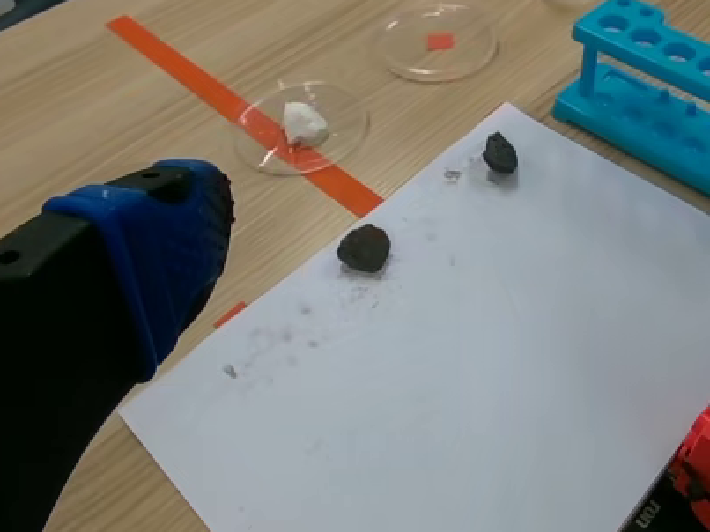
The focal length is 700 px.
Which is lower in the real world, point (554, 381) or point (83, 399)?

Point (554, 381).

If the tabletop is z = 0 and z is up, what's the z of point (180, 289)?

About 0.23 m.

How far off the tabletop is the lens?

About 0.31 m.

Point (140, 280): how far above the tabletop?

About 0.24 m.

